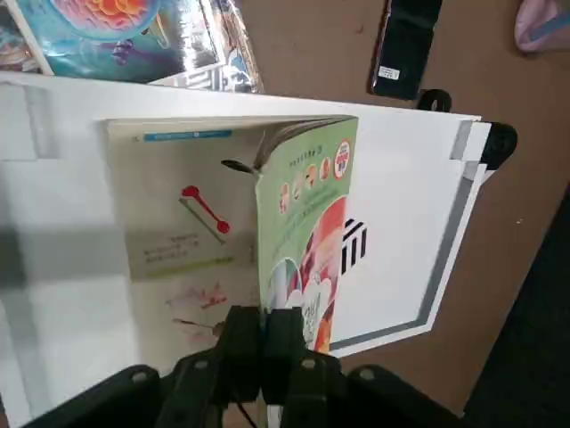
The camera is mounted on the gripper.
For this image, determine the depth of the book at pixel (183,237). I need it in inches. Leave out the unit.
9.3

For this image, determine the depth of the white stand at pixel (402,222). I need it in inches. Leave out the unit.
13.7

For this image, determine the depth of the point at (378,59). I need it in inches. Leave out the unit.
15.3

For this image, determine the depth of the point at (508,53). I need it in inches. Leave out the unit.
18.9

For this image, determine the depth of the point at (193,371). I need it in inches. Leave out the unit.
3.8

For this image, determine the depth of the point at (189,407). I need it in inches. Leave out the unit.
3.1

